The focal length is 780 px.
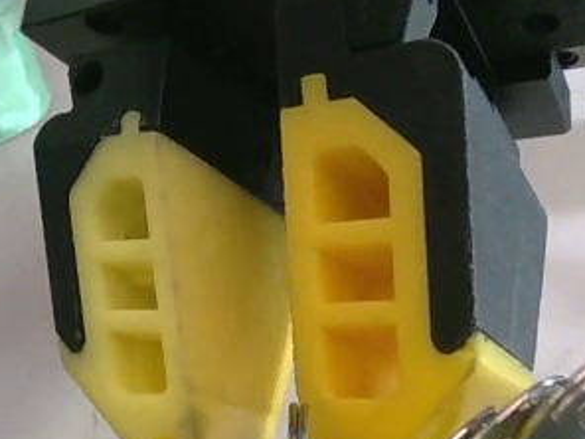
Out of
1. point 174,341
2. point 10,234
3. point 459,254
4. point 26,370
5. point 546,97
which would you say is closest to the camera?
point 459,254

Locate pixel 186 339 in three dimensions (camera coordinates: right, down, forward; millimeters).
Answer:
(-16, 18, 118)

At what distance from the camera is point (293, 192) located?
0.106 meters

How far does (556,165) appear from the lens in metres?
0.375

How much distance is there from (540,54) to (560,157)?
0.265 m

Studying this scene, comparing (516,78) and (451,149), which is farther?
(516,78)

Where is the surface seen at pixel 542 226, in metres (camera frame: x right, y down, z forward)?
(0.042, 0.001, 0.131)

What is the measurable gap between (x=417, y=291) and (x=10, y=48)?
15.89 inches

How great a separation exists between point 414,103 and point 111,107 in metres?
0.052

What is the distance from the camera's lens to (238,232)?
0.136 metres

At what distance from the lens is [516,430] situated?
0.347 feet

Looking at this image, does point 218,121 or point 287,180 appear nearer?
point 287,180

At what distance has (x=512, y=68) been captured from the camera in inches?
5.31

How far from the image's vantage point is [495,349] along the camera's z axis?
10.1 centimetres

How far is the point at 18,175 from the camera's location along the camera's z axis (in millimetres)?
431

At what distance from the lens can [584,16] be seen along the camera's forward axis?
121 millimetres

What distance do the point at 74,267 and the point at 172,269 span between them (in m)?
0.018

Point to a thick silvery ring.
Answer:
(295, 438)
